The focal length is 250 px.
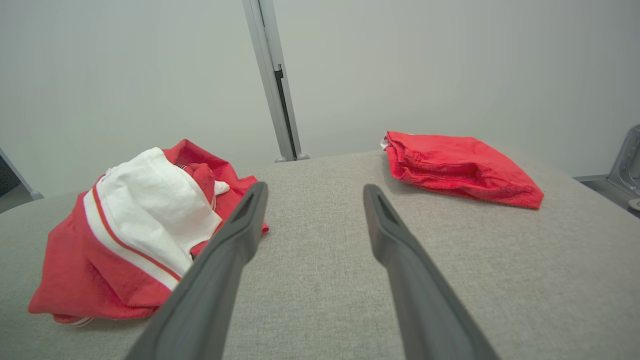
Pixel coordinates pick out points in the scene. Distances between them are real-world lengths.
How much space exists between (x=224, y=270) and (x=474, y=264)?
216 mm

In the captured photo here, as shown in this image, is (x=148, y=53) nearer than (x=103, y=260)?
No

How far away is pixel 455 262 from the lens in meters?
0.207

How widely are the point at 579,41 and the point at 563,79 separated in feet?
0.297

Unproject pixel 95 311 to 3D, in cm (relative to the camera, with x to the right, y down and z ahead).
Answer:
(-17.0, 10.4, 17.9)

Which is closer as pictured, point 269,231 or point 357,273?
point 357,273

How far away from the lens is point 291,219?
28.3 centimetres

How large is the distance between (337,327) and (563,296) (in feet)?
0.557

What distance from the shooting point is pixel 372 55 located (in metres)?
0.594

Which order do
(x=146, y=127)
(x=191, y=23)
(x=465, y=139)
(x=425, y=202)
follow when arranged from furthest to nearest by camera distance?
(x=146, y=127) > (x=191, y=23) > (x=465, y=139) > (x=425, y=202)

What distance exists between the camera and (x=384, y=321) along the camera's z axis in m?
0.176

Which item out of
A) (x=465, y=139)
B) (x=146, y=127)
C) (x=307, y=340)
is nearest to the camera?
(x=307, y=340)

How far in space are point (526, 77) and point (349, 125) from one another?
466mm

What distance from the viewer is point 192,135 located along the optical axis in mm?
711

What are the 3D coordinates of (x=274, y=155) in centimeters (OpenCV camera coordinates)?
(-12.9, -6.3, 73.3)

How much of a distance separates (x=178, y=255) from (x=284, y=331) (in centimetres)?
10.8

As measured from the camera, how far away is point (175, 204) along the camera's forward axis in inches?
8.61

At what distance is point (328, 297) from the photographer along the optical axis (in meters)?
0.196

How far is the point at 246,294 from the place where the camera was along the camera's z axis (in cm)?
20.7

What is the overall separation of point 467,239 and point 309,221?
15.8cm

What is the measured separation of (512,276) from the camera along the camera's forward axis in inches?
7.46

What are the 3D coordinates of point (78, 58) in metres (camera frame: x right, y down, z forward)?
(-0.629, -0.312, 0.613)

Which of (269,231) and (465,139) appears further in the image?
(465,139)
